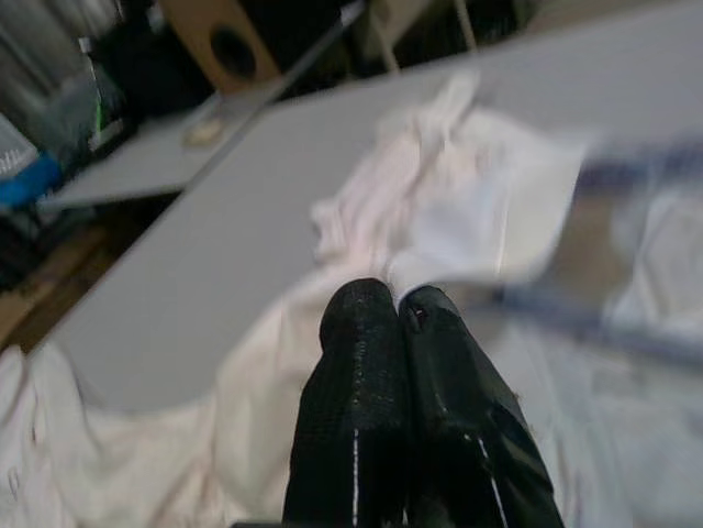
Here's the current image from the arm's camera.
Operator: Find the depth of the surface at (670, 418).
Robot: 18.2 centimeters
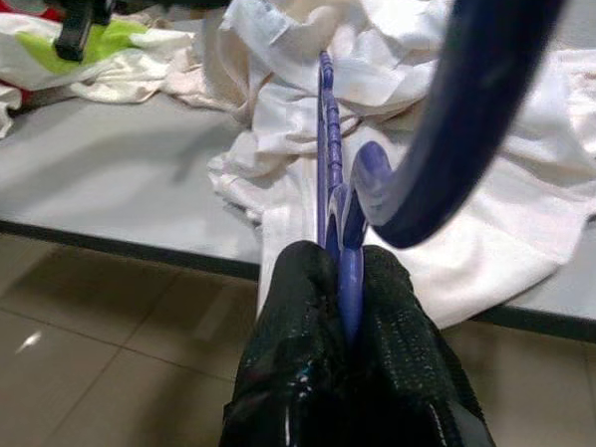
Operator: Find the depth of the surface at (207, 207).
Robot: 30.9 centimeters
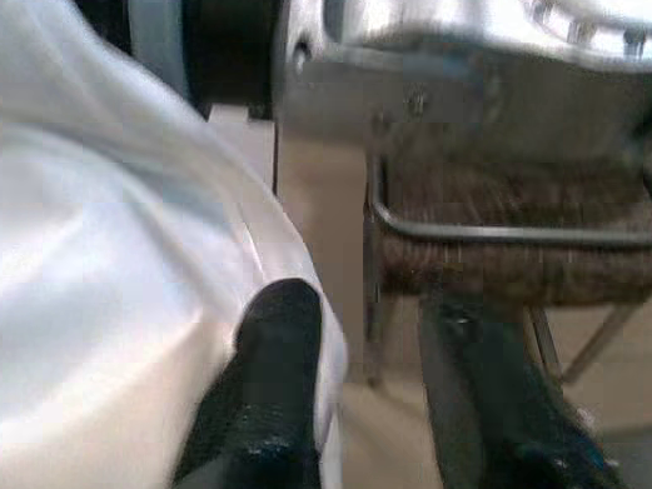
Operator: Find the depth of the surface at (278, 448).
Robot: 6.1 centimeters
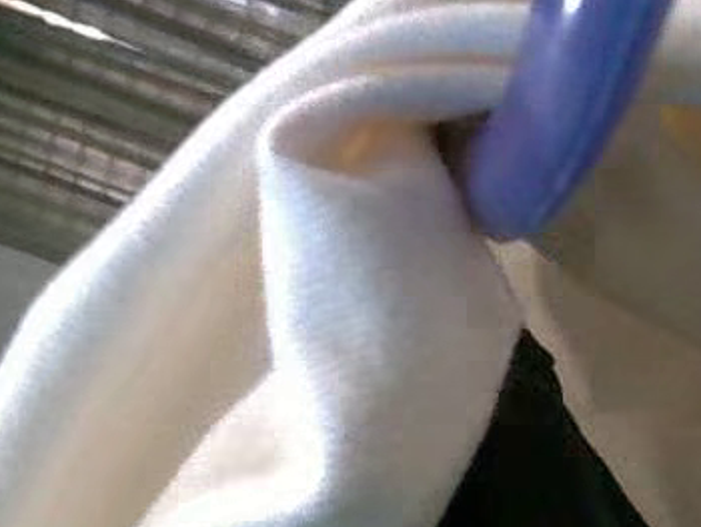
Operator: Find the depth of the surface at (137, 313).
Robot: 6.7 centimeters
